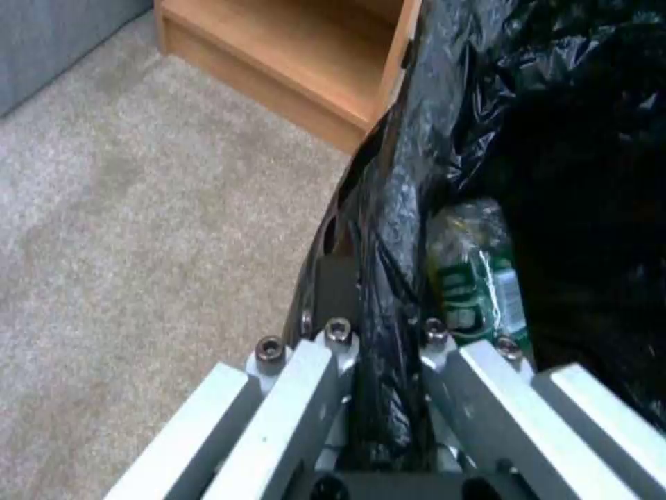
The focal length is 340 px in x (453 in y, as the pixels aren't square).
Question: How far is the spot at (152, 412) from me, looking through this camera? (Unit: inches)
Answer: 13.2 in

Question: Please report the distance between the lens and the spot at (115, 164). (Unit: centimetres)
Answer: 46.2 cm

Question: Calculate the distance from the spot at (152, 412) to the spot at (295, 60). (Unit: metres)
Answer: 0.435 m

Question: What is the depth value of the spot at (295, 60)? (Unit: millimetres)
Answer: 559 mm

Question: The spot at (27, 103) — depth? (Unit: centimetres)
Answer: 47.3 cm

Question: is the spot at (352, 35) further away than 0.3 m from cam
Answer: yep

